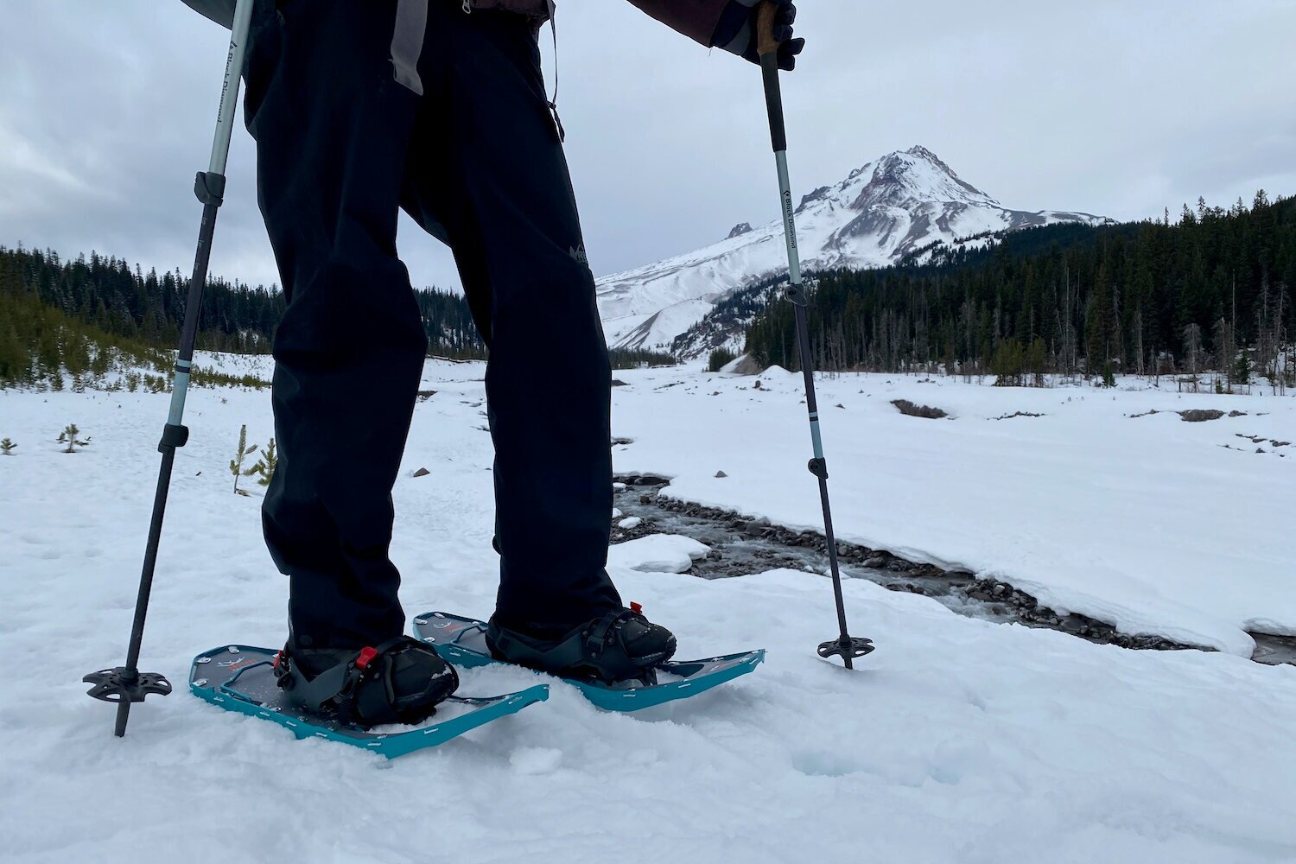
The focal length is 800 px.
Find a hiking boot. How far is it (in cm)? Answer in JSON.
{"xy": [588, 648], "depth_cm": 116.3}
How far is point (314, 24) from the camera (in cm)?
107.8
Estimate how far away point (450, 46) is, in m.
1.144
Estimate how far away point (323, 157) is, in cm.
106.3
